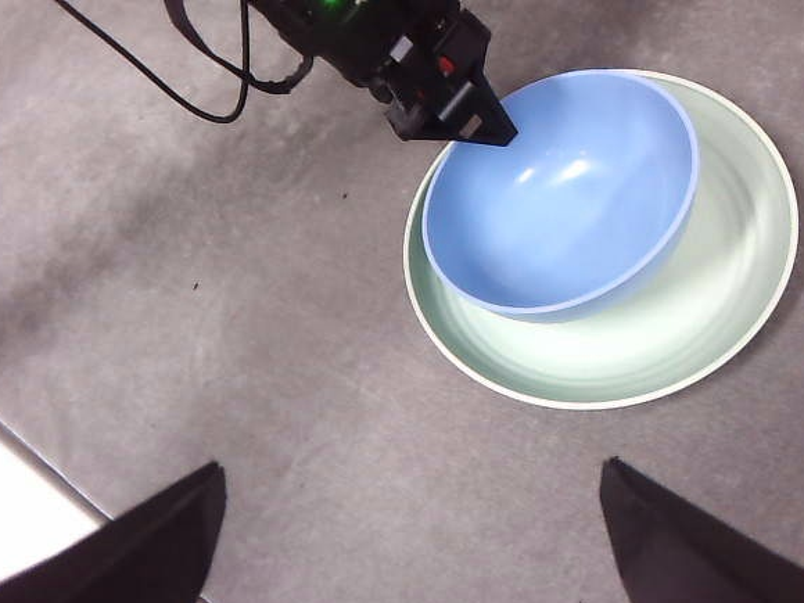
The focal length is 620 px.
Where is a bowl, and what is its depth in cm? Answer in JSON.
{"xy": [562, 194], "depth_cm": 36.3}
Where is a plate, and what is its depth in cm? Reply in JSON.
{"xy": [735, 277], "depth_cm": 31.6}
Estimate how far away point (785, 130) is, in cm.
34.2
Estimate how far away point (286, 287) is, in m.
0.411
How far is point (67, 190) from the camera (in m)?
0.515
